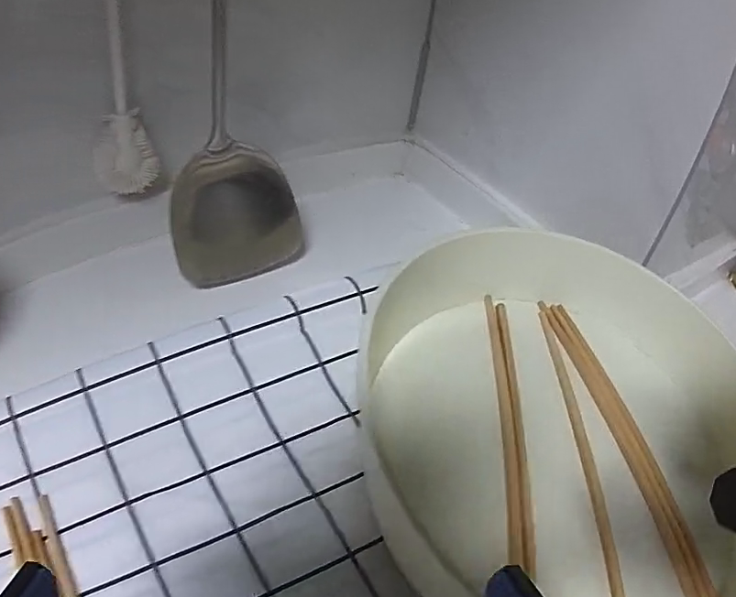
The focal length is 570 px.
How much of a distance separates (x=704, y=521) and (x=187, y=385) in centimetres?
33.9

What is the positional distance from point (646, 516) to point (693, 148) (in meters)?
0.238

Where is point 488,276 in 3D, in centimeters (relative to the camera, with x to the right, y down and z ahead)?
(8.3, -1.7, 38.4)

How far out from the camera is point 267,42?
0.399m

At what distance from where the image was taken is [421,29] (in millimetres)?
479

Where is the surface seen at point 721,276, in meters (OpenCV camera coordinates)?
(0.405, -0.046, 0.552)

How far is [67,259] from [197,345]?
0.152 meters

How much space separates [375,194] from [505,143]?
0.133 meters

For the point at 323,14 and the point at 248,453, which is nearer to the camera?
the point at 248,453

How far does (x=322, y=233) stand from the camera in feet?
1.534

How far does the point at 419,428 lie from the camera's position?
30.8cm

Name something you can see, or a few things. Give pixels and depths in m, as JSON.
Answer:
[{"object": "checked cloth", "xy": [272, 443], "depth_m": 0.310}, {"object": "basin", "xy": [455, 252], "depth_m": 0.356}, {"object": "metal spatula", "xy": [235, 214], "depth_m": 0.368}, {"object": "white brush", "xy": [126, 150], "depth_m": 0.361}]

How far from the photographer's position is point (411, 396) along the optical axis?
1.062 ft

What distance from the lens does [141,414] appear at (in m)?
0.300

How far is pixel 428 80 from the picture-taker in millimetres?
512

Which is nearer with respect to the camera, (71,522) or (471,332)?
(71,522)

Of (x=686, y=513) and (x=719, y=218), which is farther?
(x=719, y=218)

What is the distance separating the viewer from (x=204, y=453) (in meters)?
0.295
